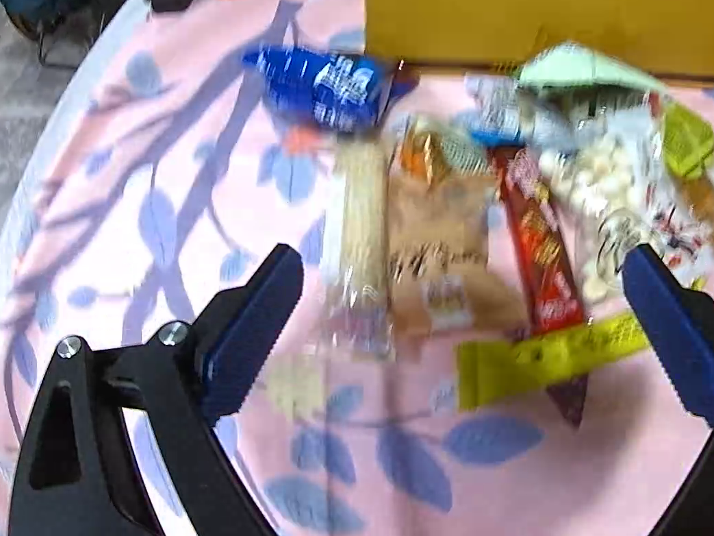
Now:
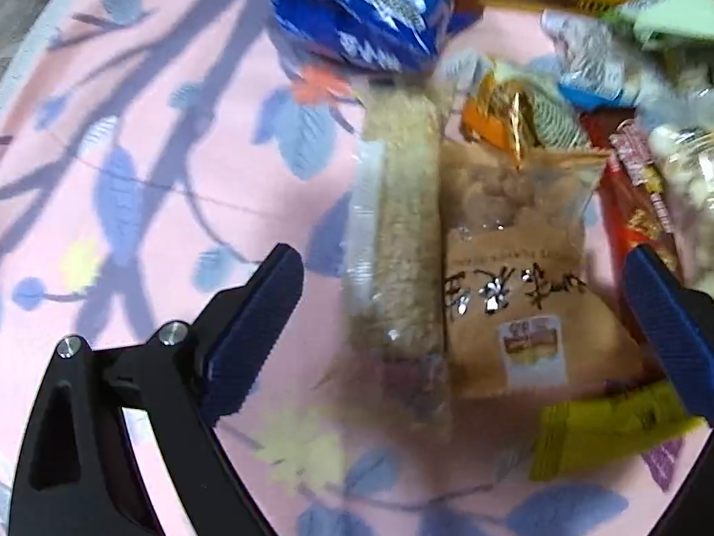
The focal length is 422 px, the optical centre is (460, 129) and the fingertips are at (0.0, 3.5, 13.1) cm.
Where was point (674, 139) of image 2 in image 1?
[556, 160]
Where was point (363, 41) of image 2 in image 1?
[329, 111]
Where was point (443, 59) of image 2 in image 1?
[389, 117]
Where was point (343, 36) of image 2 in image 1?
[316, 108]
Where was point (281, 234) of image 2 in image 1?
[280, 240]
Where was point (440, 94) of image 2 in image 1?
[385, 141]
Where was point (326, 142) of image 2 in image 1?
[309, 179]
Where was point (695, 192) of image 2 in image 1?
[576, 198]
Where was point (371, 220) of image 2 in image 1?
[339, 225]
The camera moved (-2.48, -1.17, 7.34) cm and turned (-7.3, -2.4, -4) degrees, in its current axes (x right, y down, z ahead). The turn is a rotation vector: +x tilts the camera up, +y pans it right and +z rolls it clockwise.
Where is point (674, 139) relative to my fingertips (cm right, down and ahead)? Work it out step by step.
In image 1: (556, 160)
Lens distortion: too large to triangulate
Depth by eye: about 15.6 cm
Right of the camera: about 8.7 cm
Down from the camera: about 0.4 cm
Offset = (right, down, depth) - fingertips = (8.7, 0.4, 15.6) - (0.0, 3.5, 13.1) = (8.7, -3.1, 2.5) cm
Between the fingers? no
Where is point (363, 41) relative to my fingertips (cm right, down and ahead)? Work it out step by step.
In image 1: (329, 111)
Lens distortion: too large to triangulate
Depth by eye: about 13.6 cm
Right of the camera = (x - centre x) * depth / focal length = (363 - 460) * 13.6 / 422 = -3.1 cm
Down from the camera = (y - centre y) * depth / focal length = (41 - 129) * 13.6 / 422 = -2.8 cm
Offset = (right, down, depth) - fingertips = (-3.1, -2.8, 13.6) - (0.0, 3.5, 13.1) = (-3.1, -6.3, 0.5) cm
Between the fingers? no
